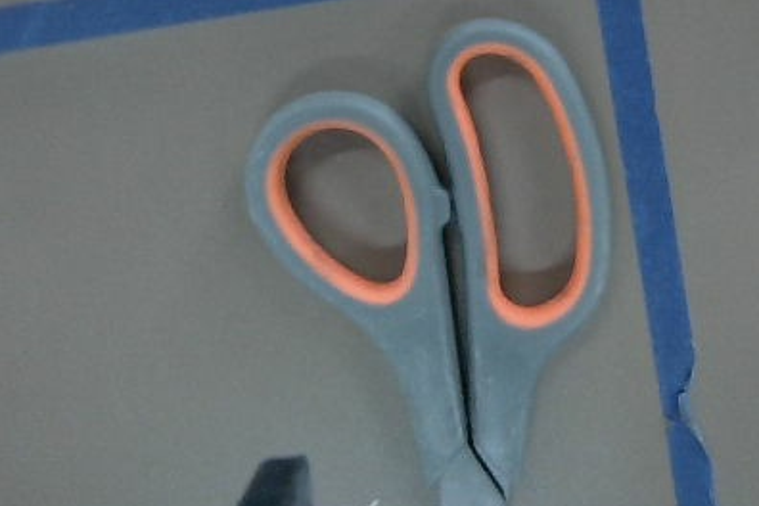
Operator: From the wrist camera view, how far is the scissors from the fingertips? A rough figure will do.
Robot: 0.05 m
Operator: Gripper needs to go left or right to reach the handle @ (512, 342)?
Robot: left
Operator: what's the forward distance to the handle @ (512, 342) from the fingertips along the tool axis
A rough figure will do.
Robot: 0.05 m
